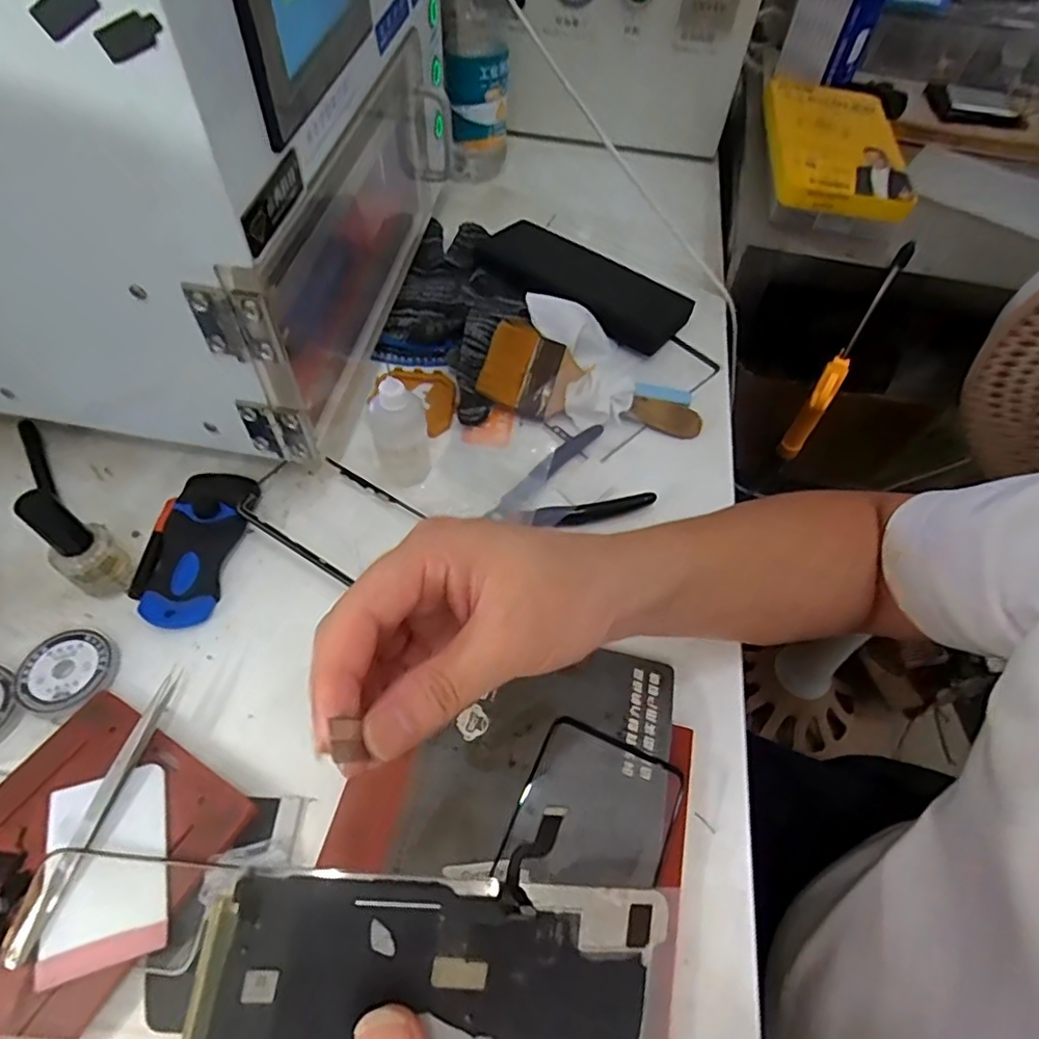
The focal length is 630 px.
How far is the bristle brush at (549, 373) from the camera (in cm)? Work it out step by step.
Edge pixels: (495, 329), (695, 437)
True size parallel to the image plane ≈ 16.6 cm
Apparent size = √((695 - 495)² + (437 - 329)²) = 227 px
Distance from the camera = focal length × true size / apparent size = 630 × 16.6 / 227 = 46.1 cm
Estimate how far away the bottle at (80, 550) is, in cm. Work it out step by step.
Edge pixels: (23, 493), (124, 593)
True size parallel to the image plane ≈ 7.8 cm
Apparent size = √((124 - 23)² + (593 - 493)²) = 142 px
Distance from the camera = focal length × true size / apparent size = 630 × 7.8 / 142 = 34.6 cm
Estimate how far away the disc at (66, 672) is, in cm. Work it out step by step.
Edge pixels: (15, 671), (116, 671)
True size parallel to the image plane ≈ 5.5 cm
Apparent size = 116 - 15 = 101 px
Distance from the camera = focal length × true size / apparent size = 630 × 5.5 / 101 = 34.3 cm
